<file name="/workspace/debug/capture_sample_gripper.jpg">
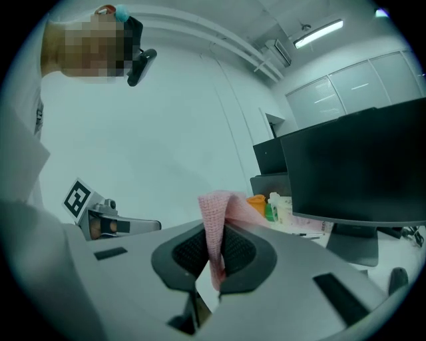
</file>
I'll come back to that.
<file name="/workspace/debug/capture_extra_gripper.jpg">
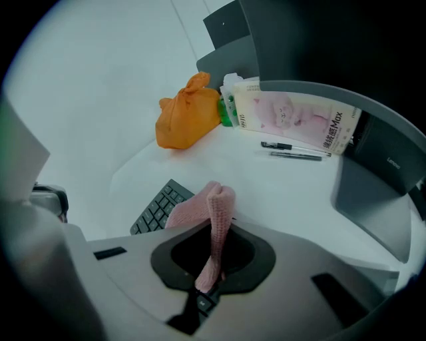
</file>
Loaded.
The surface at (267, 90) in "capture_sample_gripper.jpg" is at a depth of 1.923 m.
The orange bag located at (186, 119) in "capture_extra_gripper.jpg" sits 0.268 m from the camera.
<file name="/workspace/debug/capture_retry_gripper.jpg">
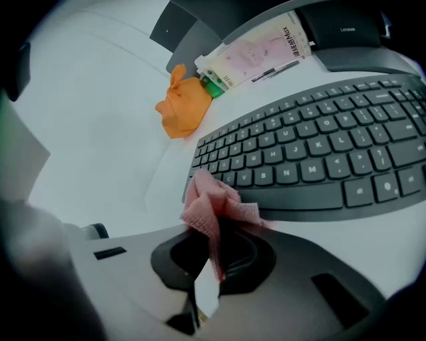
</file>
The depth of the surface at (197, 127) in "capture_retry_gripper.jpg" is 0.329 m.
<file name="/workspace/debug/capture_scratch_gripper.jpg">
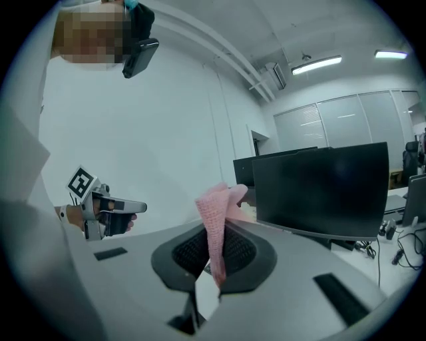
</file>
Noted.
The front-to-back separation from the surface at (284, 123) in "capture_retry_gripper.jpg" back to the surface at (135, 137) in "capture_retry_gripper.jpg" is 0.395 m.
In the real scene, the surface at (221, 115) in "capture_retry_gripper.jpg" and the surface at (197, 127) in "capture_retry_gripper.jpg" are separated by 0.118 m, point to point.
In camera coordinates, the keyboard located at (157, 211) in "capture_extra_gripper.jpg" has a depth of 0.151 m.
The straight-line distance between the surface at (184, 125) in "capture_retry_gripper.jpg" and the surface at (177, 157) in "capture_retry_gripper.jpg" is 0.114 m.
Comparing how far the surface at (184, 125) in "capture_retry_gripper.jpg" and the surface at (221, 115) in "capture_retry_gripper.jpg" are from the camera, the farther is the surface at (184, 125) in "capture_retry_gripper.jpg".
